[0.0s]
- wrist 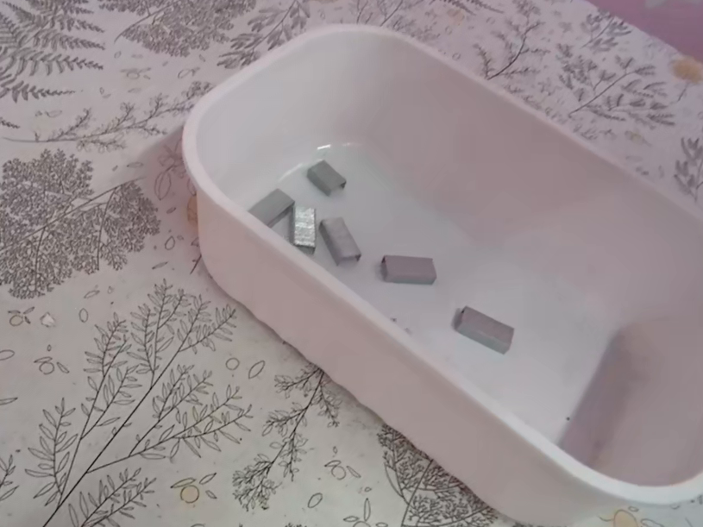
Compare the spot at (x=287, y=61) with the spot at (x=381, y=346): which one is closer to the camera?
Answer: spot at (x=381, y=346)
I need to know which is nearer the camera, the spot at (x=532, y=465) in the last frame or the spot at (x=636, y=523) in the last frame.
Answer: spot at (x=532, y=465) in the last frame
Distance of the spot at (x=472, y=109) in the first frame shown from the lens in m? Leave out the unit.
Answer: 0.335
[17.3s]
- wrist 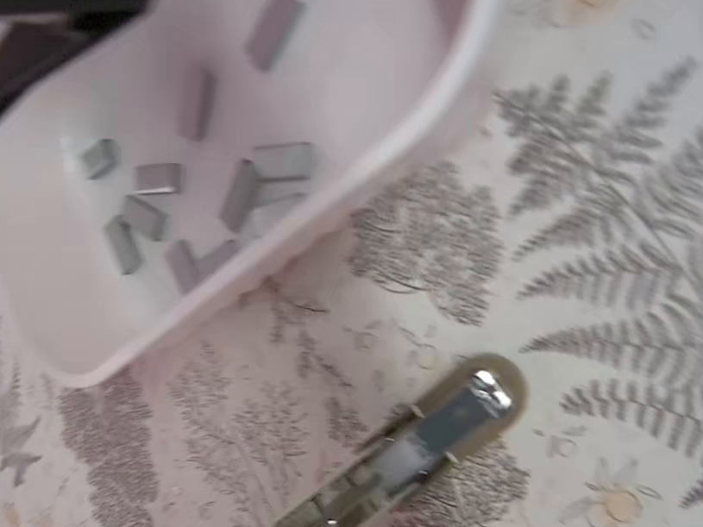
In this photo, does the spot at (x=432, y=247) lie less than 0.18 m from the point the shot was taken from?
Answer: nope
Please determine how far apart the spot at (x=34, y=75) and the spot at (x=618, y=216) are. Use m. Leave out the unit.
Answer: 0.175
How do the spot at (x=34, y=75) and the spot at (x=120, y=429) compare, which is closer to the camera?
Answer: spot at (x=34, y=75)
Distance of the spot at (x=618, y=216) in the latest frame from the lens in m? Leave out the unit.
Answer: 0.205
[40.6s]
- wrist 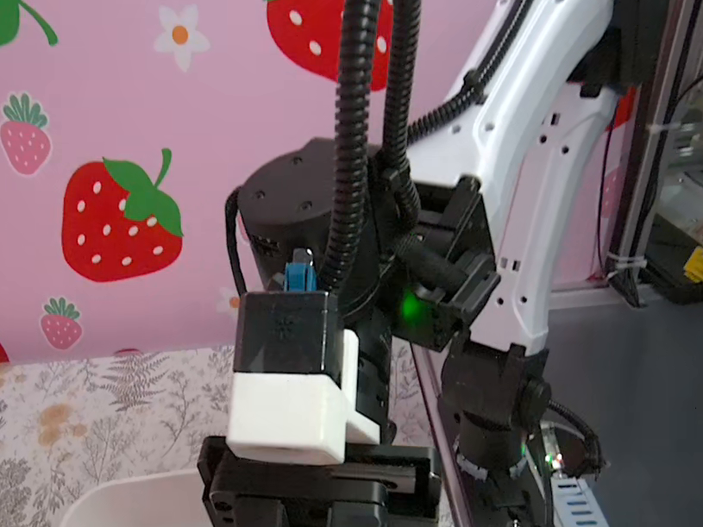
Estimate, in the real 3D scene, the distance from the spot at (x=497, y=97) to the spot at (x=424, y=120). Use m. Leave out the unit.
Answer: 0.042
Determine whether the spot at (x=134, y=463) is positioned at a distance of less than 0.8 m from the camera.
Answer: yep
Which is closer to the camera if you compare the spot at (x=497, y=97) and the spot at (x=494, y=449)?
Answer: spot at (x=497, y=97)
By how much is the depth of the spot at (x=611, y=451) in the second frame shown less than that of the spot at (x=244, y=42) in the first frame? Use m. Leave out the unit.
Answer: 0.218
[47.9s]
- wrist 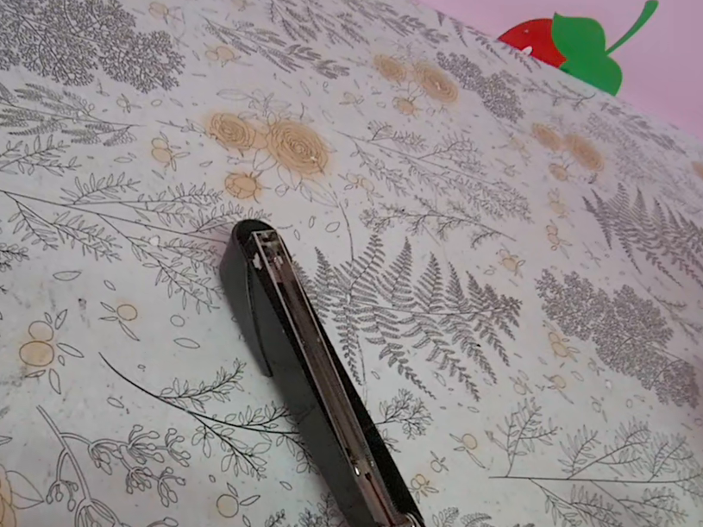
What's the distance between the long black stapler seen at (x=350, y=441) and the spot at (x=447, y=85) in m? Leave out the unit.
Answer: 0.344
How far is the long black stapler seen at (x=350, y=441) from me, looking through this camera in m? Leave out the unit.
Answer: 0.228
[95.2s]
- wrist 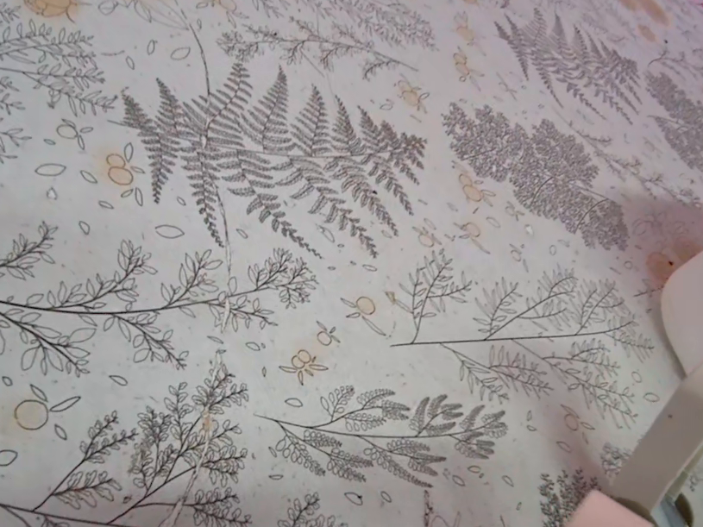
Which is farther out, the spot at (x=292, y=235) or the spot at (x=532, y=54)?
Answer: spot at (x=532, y=54)
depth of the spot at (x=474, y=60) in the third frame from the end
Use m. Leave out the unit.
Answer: 0.398
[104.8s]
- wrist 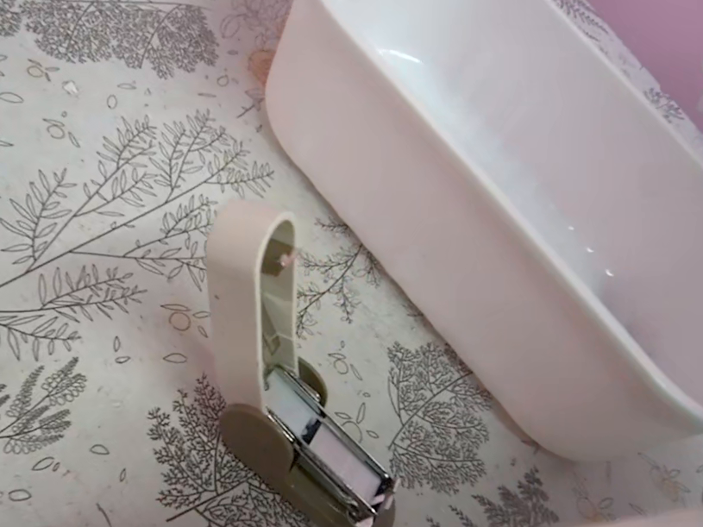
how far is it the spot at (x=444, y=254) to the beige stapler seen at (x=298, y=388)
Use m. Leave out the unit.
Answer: 0.084
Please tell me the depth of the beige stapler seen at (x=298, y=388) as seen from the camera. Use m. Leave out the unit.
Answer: 0.179
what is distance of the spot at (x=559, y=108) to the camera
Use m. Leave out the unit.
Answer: 0.341
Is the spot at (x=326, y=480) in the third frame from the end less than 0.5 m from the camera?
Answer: yep
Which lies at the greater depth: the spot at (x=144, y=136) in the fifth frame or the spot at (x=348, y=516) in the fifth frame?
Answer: spot at (x=144, y=136) in the fifth frame
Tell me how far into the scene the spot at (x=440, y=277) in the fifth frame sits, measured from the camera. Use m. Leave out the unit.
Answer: 0.276
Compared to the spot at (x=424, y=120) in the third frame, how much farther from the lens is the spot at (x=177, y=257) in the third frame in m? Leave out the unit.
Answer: 0.443
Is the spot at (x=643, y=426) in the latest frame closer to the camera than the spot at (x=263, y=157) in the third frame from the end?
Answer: yep
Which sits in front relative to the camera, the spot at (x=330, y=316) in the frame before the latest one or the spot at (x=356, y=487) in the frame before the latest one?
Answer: spot at (x=356, y=487) in the frame before the latest one
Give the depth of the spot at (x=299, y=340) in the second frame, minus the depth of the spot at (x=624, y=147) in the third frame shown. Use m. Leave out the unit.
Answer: -0.559
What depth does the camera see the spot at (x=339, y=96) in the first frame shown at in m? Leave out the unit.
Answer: 0.354
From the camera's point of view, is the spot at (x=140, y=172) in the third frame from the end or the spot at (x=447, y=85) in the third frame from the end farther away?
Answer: spot at (x=447, y=85) in the third frame from the end
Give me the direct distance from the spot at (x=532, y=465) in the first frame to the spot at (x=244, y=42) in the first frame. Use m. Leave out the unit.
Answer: 0.331
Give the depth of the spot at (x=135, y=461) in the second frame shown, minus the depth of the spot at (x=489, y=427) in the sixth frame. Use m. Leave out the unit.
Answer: 0.069
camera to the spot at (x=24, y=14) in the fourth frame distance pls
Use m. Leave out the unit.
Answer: 0.320
